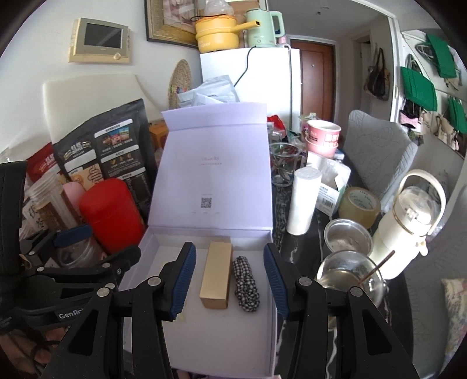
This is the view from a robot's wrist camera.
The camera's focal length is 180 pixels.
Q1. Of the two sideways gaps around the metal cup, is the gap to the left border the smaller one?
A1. no

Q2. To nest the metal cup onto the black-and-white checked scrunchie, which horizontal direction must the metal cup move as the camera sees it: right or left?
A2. left

